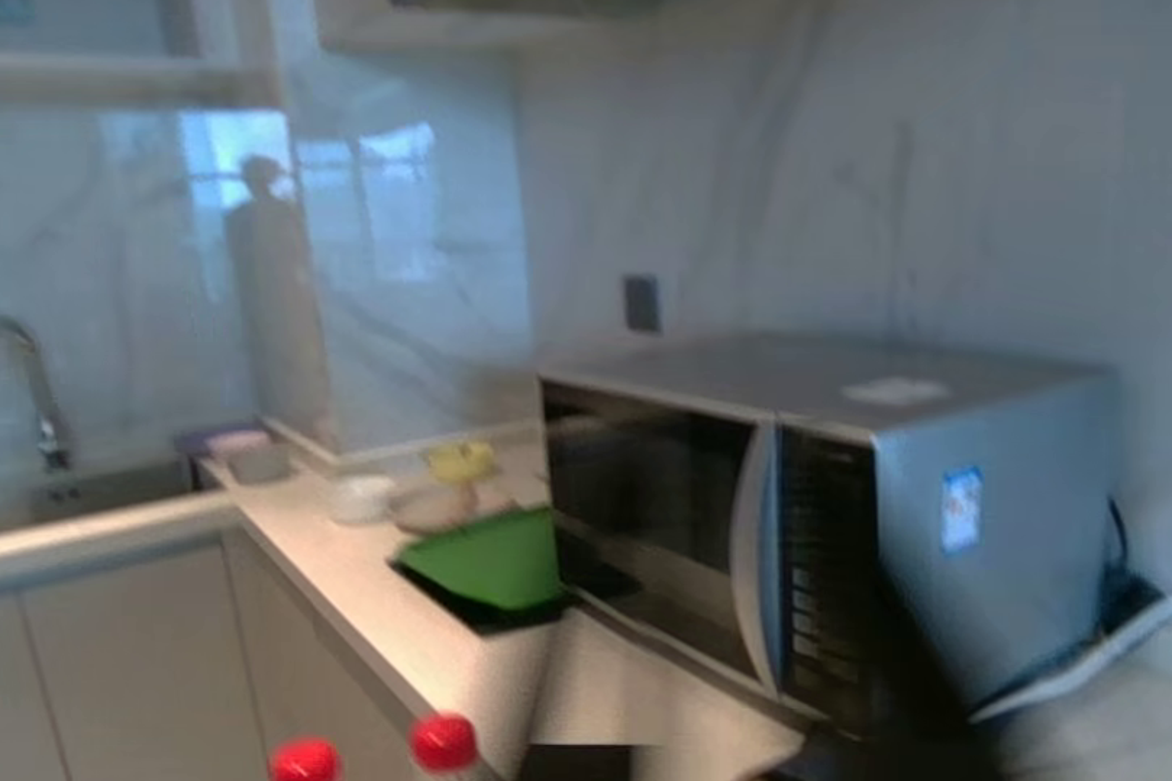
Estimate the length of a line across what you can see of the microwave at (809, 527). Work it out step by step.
Real size ~ 52.9 cm
Endpoints: (553, 503), (1107, 556)
Size in pixels = sqrt((1107 - 553)**2 + (556 - 503)**2) = 557 px
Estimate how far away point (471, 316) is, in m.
1.589
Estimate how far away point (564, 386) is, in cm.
93.8
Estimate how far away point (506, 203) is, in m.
1.587
